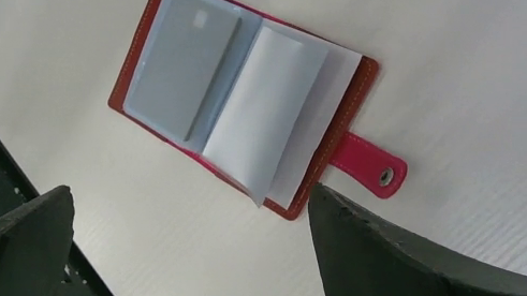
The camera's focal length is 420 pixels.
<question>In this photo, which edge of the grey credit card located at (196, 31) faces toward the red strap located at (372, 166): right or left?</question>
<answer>right</answer>
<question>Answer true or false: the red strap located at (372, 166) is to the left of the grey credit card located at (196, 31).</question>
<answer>false</answer>
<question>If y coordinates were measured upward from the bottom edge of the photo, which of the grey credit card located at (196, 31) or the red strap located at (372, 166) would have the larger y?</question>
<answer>the grey credit card</answer>
